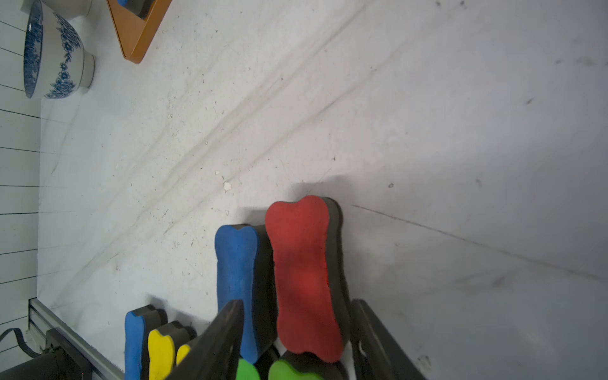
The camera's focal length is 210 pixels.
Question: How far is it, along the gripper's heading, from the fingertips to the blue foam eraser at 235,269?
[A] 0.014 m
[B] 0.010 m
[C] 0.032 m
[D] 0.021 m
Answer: C

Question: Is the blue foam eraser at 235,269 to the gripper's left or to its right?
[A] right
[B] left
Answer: B

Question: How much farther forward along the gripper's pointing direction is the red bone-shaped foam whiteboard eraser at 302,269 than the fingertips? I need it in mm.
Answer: 14 mm

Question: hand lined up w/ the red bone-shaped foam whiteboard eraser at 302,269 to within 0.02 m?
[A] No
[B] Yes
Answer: B

